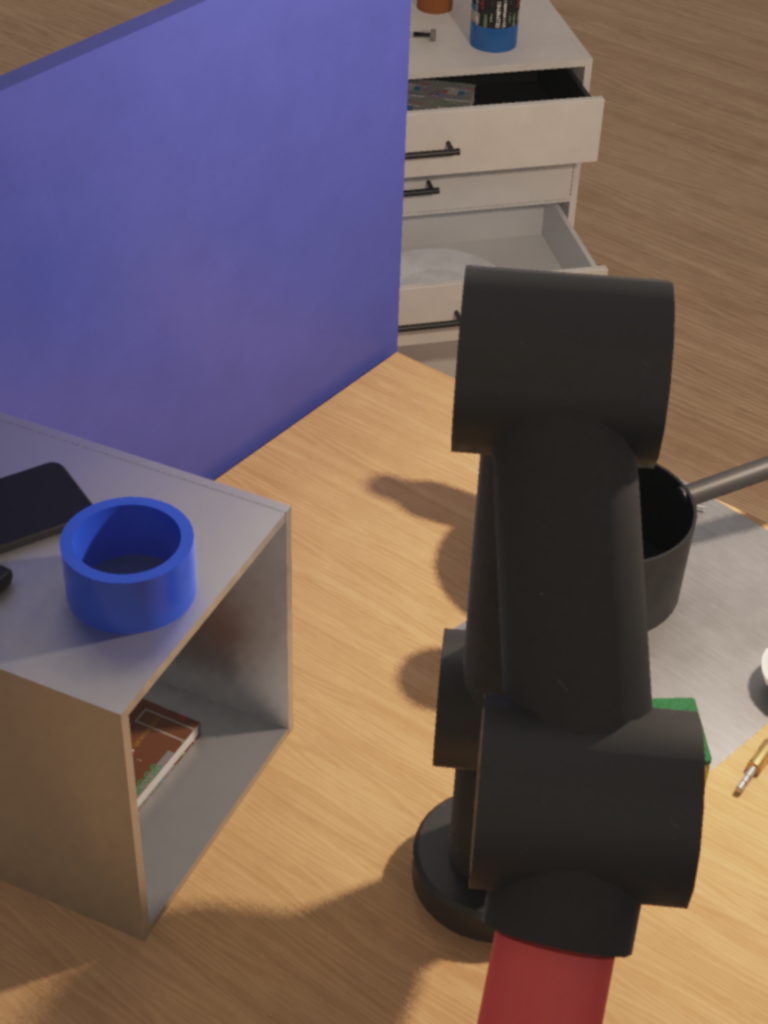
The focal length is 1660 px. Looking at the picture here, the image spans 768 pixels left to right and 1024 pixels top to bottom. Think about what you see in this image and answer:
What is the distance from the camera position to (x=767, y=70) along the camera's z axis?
405.2cm

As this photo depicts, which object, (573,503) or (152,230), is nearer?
(573,503)

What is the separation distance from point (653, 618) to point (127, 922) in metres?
0.565

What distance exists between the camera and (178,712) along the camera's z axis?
1.435m

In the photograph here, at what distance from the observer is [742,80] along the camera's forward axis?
400.4 centimetres

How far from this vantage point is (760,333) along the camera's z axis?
123.94 inches

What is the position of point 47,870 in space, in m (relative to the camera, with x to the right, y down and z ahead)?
(-0.256, 0.273, 1.263)

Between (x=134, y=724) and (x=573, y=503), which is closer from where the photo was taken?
(x=573, y=503)

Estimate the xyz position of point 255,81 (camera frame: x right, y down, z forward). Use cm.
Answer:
(-11.6, -38.9, 149.7)

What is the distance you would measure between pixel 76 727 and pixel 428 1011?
0.340m

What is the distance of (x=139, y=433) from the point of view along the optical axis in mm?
1577

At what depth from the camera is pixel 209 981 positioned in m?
1.237

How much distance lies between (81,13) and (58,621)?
10.999 feet

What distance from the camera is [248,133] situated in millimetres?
1520

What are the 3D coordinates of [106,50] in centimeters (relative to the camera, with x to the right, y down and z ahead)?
(-22.3, -37.0, 133.0)

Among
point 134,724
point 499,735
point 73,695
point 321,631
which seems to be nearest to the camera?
point 499,735

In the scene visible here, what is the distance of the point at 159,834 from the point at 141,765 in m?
0.064

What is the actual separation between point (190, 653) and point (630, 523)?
0.658 metres

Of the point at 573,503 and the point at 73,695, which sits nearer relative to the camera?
the point at 573,503

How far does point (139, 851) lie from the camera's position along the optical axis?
1201 millimetres

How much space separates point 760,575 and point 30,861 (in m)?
0.749

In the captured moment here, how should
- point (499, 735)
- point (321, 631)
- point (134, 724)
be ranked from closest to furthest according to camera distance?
1. point (499, 735)
2. point (134, 724)
3. point (321, 631)

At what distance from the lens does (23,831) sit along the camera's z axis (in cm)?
124.5
